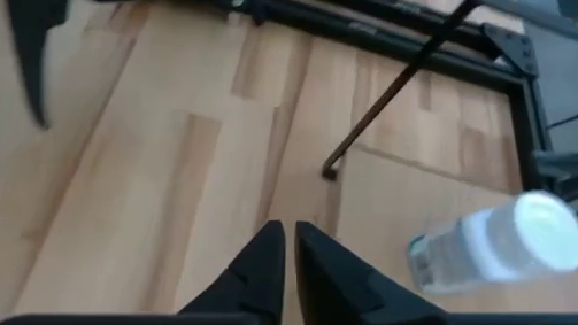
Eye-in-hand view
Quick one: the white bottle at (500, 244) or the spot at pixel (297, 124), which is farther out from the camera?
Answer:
The spot at pixel (297, 124)
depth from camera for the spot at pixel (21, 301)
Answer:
214 mm
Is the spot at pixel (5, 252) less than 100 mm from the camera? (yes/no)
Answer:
No
